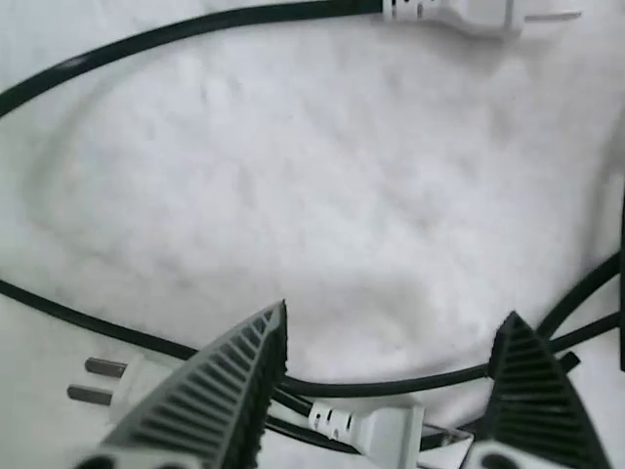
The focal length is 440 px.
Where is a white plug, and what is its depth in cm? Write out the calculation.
Location: (482, 19)
Opposite edges: (386, 19), (573, 19)
Size in the image = 573 - 386 = 187 px
Physical size ≈ 5.4 cm
Depth = focal length · physical size / size in the image = 440 · 5.4 / 187 = 12.7 cm
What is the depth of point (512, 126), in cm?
13.5
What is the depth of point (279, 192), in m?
0.146
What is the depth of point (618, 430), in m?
0.145
